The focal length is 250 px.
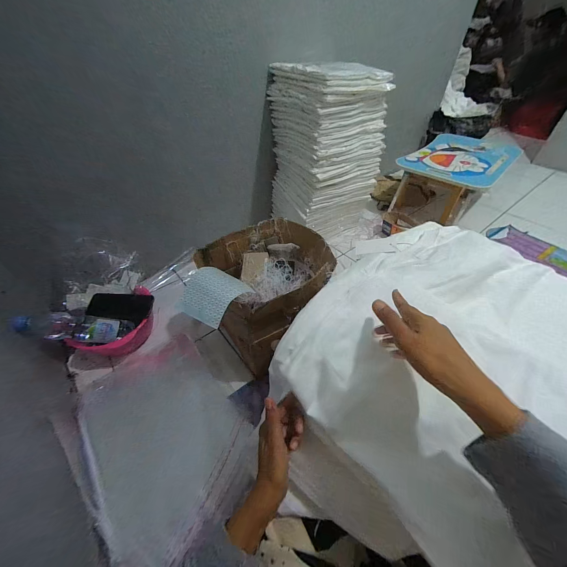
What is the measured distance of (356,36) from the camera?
132.4cm

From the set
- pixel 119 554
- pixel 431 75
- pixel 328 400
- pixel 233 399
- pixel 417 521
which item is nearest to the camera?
pixel 417 521

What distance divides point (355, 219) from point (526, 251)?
0.739 m

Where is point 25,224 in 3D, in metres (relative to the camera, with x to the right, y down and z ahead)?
(-0.500, -0.114, 0.491)

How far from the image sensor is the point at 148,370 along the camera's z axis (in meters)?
0.713

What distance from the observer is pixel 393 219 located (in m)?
1.225

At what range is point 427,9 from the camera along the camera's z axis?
1341 millimetres

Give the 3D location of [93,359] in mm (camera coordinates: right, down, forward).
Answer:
(-547, 219, 729)

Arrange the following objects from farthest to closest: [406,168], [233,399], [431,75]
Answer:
1. [431,75]
2. [406,168]
3. [233,399]

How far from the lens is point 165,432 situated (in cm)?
58.0

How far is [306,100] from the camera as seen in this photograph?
795 mm

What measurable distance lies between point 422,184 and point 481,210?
1.135ft

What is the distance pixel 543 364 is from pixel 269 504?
38.4 centimetres

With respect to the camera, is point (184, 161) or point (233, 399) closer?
point (233, 399)

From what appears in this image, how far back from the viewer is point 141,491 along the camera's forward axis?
0.497m

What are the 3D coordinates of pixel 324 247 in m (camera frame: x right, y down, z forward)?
(0.108, -0.095, 0.670)

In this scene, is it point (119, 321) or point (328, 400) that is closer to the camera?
point (328, 400)

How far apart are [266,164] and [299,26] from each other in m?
0.679

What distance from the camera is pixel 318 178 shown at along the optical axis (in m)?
0.907

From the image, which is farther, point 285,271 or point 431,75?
point 431,75

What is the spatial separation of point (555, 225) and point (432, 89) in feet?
3.535

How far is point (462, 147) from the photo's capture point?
4.146 ft

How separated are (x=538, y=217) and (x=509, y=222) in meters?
0.180
